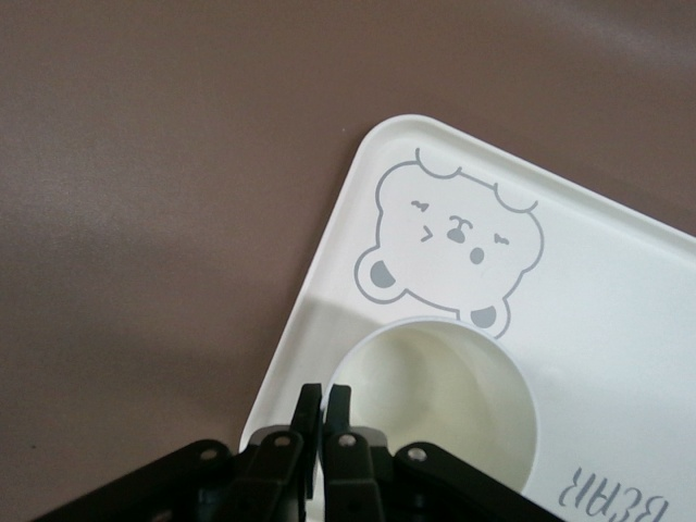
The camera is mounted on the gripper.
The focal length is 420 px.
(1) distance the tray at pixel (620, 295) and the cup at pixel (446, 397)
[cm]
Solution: 13.1 cm
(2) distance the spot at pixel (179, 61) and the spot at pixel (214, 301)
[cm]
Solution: 13.3 cm
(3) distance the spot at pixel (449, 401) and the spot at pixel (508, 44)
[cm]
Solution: 21.2 cm
